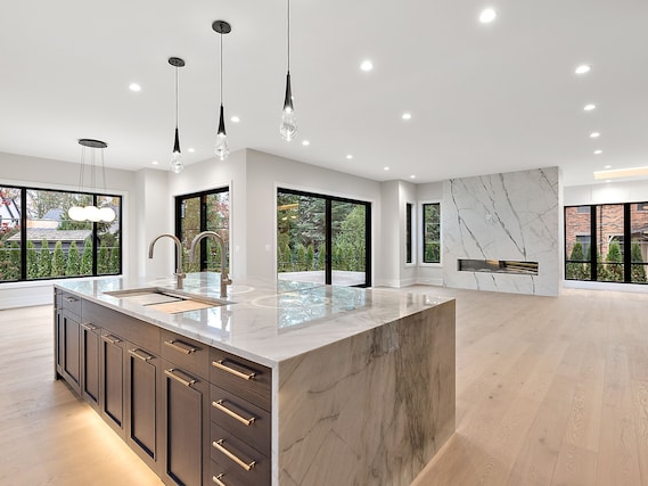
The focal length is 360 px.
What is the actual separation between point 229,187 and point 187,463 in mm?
5447

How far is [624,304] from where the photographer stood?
705 cm

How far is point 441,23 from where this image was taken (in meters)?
2.67

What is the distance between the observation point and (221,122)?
8.95ft

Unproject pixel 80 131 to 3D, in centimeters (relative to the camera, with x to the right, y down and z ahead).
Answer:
(-358, -164, 521)

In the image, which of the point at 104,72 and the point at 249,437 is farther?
the point at 104,72

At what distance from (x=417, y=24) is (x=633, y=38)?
1800mm

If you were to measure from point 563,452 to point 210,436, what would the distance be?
6.83 ft

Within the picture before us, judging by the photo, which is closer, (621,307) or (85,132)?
(85,132)

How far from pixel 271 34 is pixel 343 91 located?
4.07 ft

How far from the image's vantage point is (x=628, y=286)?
8916 mm

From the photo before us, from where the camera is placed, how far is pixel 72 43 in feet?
9.53

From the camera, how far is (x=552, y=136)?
216 inches

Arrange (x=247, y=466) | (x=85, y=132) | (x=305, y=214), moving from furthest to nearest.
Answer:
(x=305, y=214) → (x=85, y=132) → (x=247, y=466)

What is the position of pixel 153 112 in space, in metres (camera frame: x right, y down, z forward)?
(-2.14, -1.64, 4.45)

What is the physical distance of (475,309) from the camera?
646 cm

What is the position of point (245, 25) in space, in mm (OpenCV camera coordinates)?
(-594, -1641, 2693)

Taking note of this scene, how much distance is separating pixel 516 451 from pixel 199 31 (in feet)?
12.0

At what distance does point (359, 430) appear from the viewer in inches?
58.0

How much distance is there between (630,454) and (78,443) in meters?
3.36

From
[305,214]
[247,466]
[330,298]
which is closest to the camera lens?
[247,466]

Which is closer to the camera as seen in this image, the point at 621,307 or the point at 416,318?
the point at 416,318

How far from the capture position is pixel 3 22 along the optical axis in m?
2.62
